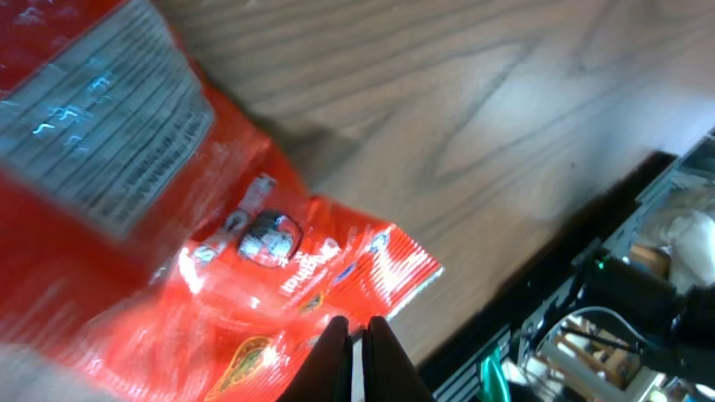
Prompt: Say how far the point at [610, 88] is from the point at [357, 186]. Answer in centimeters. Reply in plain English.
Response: As the crow flies, the point at [610, 88] to the point at [357, 186] is 24.2cm.

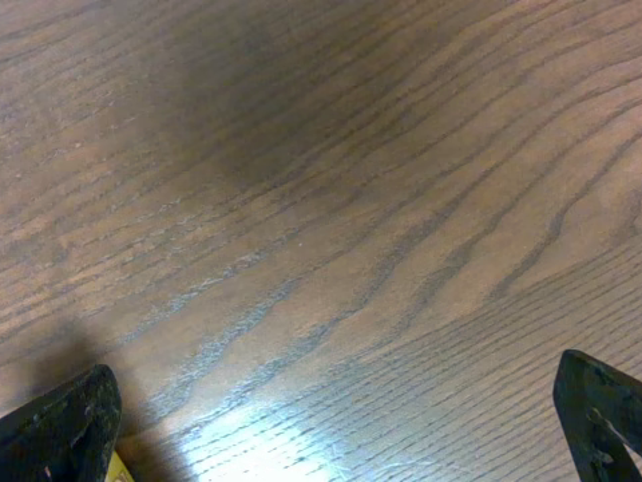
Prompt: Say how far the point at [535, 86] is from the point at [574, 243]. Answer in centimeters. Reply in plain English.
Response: As the crow flies, the point at [535, 86] to the point at [574, 243] is 7.6cm.

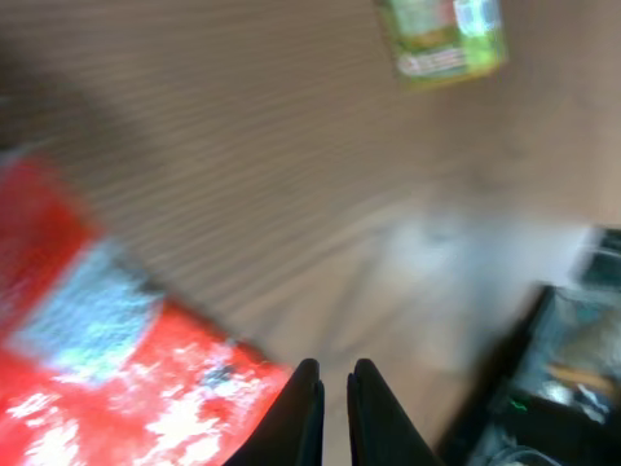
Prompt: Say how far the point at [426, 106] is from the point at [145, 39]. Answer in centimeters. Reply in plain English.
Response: As the crow flies, the point at [426, 106] to the point at [145, 39] is 21.4cm.

